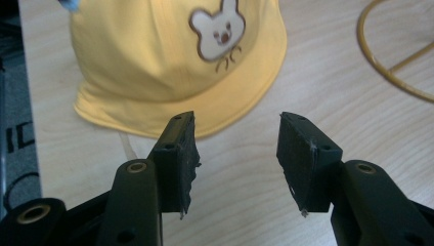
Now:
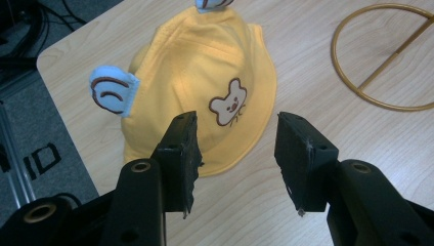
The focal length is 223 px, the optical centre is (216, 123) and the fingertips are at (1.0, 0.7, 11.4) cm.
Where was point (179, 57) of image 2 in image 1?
out of view
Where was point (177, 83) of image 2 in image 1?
out of view
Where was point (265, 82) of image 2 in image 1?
[272, 44]
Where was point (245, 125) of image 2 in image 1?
[237, 83]
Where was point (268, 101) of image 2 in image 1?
[272, 67]
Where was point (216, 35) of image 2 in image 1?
out of view
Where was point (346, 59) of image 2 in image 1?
[375, 39]
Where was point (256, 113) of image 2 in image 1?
[255, 74]
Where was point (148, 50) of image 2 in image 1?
out of view
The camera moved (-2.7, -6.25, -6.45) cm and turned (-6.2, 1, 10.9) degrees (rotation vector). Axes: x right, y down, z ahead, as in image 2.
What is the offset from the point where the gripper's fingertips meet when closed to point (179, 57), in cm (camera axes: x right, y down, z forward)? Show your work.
Match in image 1: out of view, so can't triangulate
Depth by eye: about 19.4 cm
Right of the camera = (x - centre x) * depth / focal length = (179 - 216) * 19.4 / 223 = -3.2 cm
Down from the camera = (y - centre y) * depth / focal length = (57 - 123) * 19.4 / 223 = -5.7 cm
From the fingertips = (right, down, depth) - fingertips = (-3.2, -5.7, 19.4) - (1.0, 0.7, 11.4) = (-4.2, -6.4, 8.0) cm
If I closed now, would that point be between the fingertips? no
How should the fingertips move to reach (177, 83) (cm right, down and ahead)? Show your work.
Match in image 1: out of view, so can't triangulate
Depth by eye: about 19.9 cm
Right of the camera = (x - centre x) * depth / focal length = (177 - 216) * 19.9 / 223 = -3.5 cm
Down from the camera = (y - centre y) * depth / focal length = (83 - 123) * 19.9 / 223 = -3.6 cm
From the fingertips = (right, down, depth) - fingertips = (-3.5, -3.6, 19.9) - (1.0, 0.7, 11.4) = (-4.5, -4.3, 8.5) cm
If I closed now, would that point be between the fingertips? no
